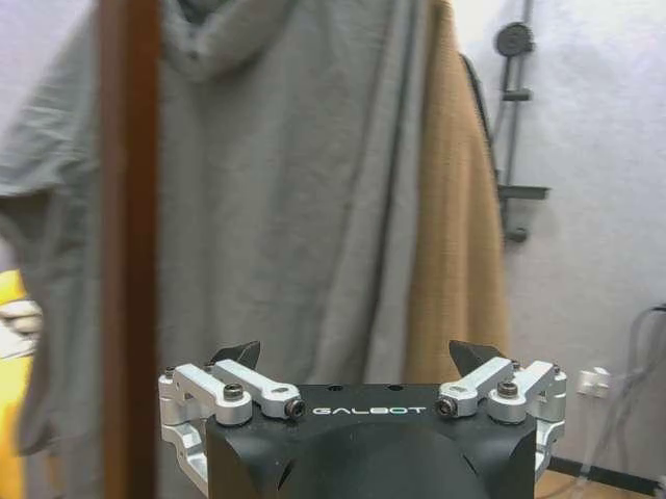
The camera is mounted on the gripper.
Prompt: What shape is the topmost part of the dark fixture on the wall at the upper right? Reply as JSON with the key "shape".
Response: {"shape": "round"}

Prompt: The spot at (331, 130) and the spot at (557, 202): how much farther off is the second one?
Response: 124.1 centimetres

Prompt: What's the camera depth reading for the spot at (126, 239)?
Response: 34.1 centimetres

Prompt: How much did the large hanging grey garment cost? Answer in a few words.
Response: Can't tell from the photo.

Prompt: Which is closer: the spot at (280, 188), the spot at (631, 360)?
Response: The spot at (280, 188)

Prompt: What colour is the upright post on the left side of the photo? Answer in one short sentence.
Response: The post is dark reddish brown.

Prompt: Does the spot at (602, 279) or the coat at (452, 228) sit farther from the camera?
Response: The spot at (602, 279)

